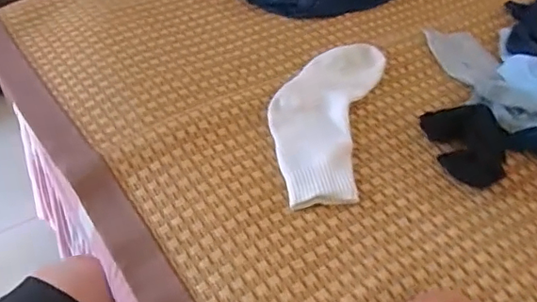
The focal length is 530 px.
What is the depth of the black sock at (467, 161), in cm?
58.7
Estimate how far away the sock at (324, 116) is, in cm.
62.1
